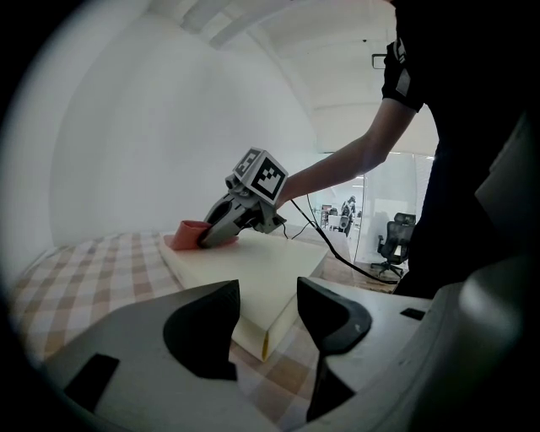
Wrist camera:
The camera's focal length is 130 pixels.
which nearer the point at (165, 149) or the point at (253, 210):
The point at (253, 210).
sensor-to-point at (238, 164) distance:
232 mm.
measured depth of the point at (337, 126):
2402 mm.
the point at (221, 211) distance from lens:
247 mm.
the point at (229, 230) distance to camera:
213 mm.
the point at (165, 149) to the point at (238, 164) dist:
442 mm.
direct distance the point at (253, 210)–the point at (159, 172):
485 mm.
